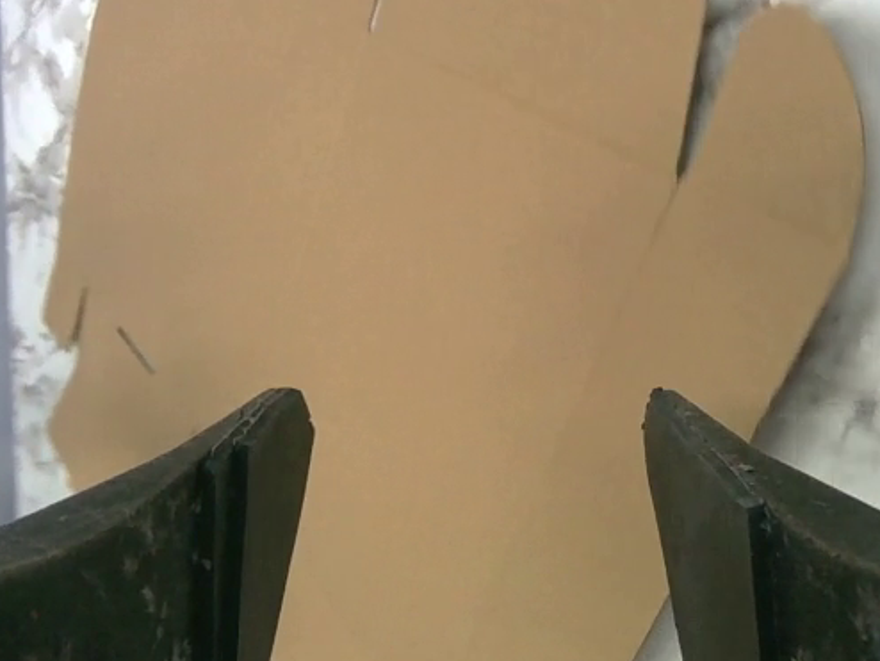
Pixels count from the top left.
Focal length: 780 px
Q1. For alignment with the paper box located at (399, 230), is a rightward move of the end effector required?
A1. nope

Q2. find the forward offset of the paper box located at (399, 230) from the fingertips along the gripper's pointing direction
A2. 15.9 cm

